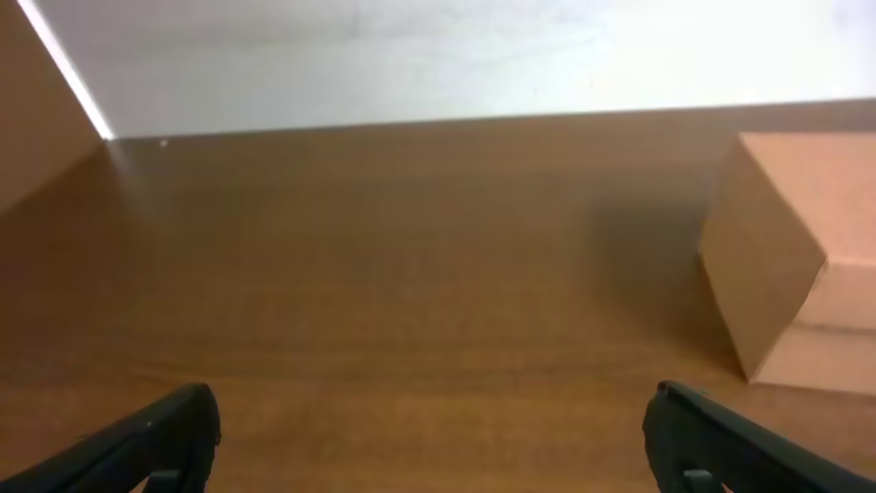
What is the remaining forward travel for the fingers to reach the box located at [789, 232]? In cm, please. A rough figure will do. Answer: Roughly 14 centimetres
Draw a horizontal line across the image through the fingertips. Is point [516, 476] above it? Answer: No
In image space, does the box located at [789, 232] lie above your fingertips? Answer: Yes
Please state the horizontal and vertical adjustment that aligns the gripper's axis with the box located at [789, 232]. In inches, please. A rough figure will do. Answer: 7 inches to the right, 1 inch down
